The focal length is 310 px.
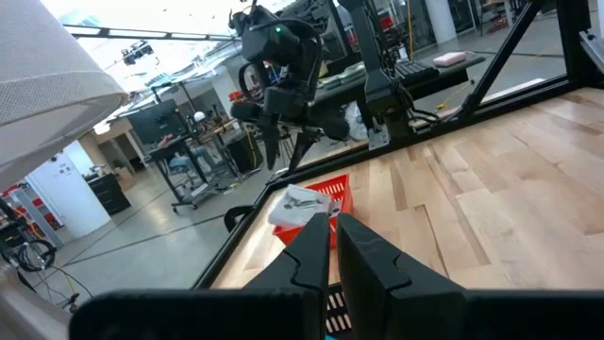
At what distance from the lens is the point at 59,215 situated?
3831 millimetres

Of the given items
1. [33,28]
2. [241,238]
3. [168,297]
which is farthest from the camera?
[241,238]

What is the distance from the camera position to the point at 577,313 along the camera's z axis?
3.5 cm

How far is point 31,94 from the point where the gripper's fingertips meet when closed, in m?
0.137

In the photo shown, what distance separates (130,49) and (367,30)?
4.225 m

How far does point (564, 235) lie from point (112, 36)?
4.705m

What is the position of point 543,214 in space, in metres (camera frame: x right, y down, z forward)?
(0.226, 0.040, 0.286)

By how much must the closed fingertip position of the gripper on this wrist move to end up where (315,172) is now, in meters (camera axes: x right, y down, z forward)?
(0.016, -0.020, 0.614)

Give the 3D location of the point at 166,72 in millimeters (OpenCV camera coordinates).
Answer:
(-1847, -1346, 4064)

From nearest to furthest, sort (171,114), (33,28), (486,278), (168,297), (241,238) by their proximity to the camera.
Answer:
1. (168,297)
2. (33,28)
3. (486,278)
4. (241,238)
5. (171,114)

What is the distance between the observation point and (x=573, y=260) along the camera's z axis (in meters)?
0.237

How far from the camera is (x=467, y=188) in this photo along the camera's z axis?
367mm

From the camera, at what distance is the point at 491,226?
302 millimetres

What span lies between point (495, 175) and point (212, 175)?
371.8cm

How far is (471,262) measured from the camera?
0.277 meters

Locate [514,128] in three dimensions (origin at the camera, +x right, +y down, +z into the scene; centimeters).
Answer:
(30.7, -6.4, 44.2)

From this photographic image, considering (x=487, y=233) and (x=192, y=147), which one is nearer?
(x=487, y=233)

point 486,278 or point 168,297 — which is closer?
point 168,297

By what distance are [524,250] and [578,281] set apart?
43mm

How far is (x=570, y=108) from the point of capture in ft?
1.448

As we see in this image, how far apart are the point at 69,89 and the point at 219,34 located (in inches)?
179.62

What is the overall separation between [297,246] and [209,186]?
373.5 centimetres

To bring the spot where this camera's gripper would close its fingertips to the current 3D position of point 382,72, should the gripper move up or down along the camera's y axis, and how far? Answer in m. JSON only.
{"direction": "up", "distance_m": 0.226}

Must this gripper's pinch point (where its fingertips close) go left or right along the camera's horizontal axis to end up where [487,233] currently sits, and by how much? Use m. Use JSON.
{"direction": "right", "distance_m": 0.169}

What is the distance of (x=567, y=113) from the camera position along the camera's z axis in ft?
1.411

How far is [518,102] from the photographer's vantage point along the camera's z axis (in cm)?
54.6

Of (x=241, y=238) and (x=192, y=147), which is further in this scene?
(x=192, y=147)
